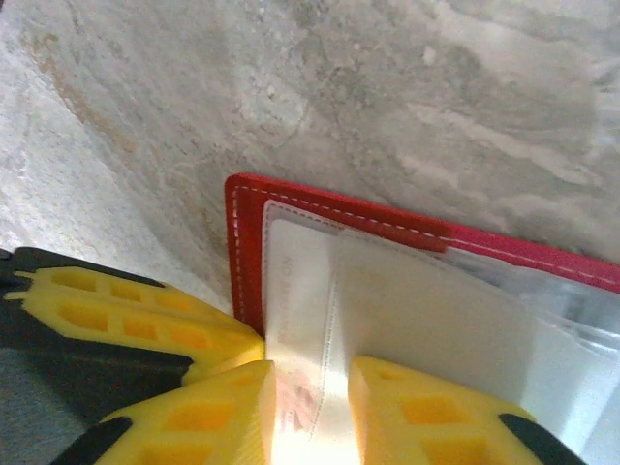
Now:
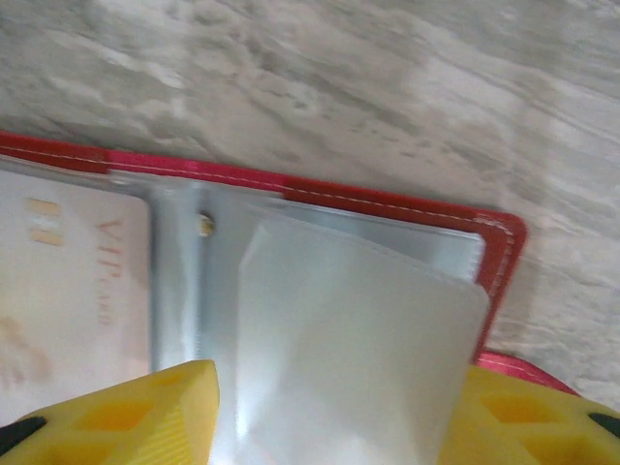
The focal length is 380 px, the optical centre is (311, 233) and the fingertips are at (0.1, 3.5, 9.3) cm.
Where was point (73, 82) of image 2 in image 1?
[425, 162]
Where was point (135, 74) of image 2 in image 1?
[512, 159]
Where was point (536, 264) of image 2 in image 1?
out of view
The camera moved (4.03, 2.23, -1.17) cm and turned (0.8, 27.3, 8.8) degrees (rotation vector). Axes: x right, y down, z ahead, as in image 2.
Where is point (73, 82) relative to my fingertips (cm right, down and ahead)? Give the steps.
Same point in image 1: (425, 162)
Lens distortion: small
With the camera's turn undone = (425, 162) rotated by (-0.8, -27.3, -8.8) degrees = (229, 167)
Shift in x = 229 − 73 = 156 px
Pixels from centre = 229 − 311 = -82 px
Depth = (focal length × move right − pixels from centre × move ahead) ÷ shift = (380 × 4.03 − (-82) × (-1.17)) ÷ 156 = (1531.4 − 95.94) ÷ 156 = 1435.46 ÷ 156 = 9.2 cm
Right of the camera = (x − centre x) × depth ÷ focal length = (73 − 311) × 9.2 ÷ 380 = -5.8 cm
Down from the camera = (y − centre y) × depth ÷ focal length = (82 − 233) × 9.2 ÷ 380 = -3.7 cm
From the fingertips = (right, down, depth) − fingertips = (-5.8, -3.7, 9.2) − (0.1, 3.5, 9.3) = (-5.9, -7.2, -0.1) cm
Would closing now pinch that exact spot? no
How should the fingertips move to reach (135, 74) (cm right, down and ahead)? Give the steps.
Same point in image 1: (512, 159)
Lens distortion: small
With the camera's turn undone = (512, 159) rotated by (-0.8, -27.3, -8.8) degrees = (304, 159)
Shift in x = 304 − 135 = 169 px
Pixels from centre = 304 − 311 = -7 px
Depth = (focal length × move right − pixels from centre × move ahead) ÷ shift = (380 × 4.03 − (-7) × (-1.17)) ÷ 169 = (1531.4 − 8.19) ÷ 169 = 1523.21 ÷ 169 = 9.0 cm
Right of the camera = (x − centre x) × depth ÷ focal length = (135 − 311) × 9.0 ÷ 380 = -4.2 cm
Down from the camera = (y − centre y) × depth ÷ focal length = (74 − 233) × 9.0 ÷ 380 = -3.8 cm
From the fingertips = (right, down, depth) − fingertips = (-4.2, -3.8, 9.0) − (0.1, 3.5, 9.3) = (-4.3, -7.3, -0.3) cm
Would closing now pinch that exact spot? no
